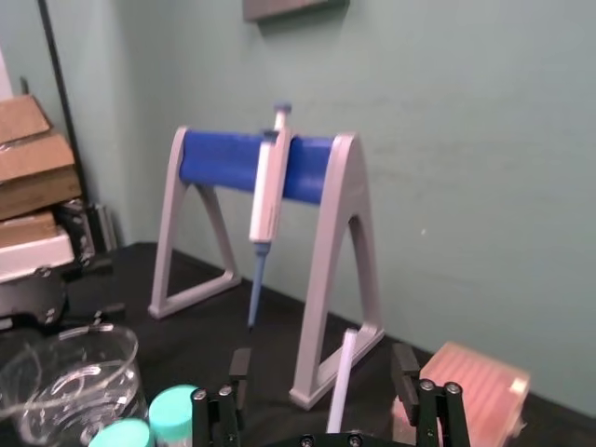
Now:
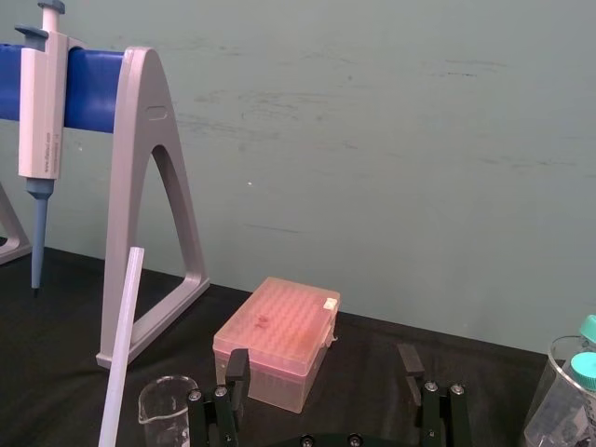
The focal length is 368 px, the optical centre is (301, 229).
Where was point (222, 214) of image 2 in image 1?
[392, 258]
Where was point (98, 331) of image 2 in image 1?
[289, 365]
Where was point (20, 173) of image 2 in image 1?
[251, 237]
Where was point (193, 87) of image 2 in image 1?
[373, 139]
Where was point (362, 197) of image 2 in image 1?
[554, 254]
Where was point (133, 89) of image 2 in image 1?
[339, 173]
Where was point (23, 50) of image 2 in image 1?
[262, 146]
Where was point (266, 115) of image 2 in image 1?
[445, 164]
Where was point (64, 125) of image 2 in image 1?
[282, 197]
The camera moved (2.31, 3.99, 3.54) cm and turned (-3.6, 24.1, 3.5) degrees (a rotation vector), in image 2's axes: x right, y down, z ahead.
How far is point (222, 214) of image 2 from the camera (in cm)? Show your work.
In image 1: (392, 258)
Lens distortion: small
With the camera's turn undone = (392, 258) rotated by (3.6, -24.1, -3.5) degrees = (236, 233)
Disparity in y = 233 − 214 = 19 px
Pixels from centre = 233 − 229 = 4 px
Depth = (focal length × move down − pixels from centre × move ahead) / disparity = (368 × 3.99 − 4 × 3.54) / 19 = (1468.32 − 14.16) / 19 = 1454.16 / 19 = 76.5 cm
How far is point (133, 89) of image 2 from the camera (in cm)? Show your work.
In image 1: (339, 173)
Lens distortion: small
With the camera's turn undone = (339, 173) rotated by (3.6, -24.1, -3.5) degrees = (175, 148)
Disparity in y = 148 − 89 = 59 px
Pixels from centre = 148 − 229 = -81 px
Depth = (focal length × move down − pixels from centre × move ahead) / disparity = (368 × 3.99 − (-81) × 3.54) / 59 = (1468.32 − (-286.74)) / 59 = 1755.06 / 59 = 29.7 cm
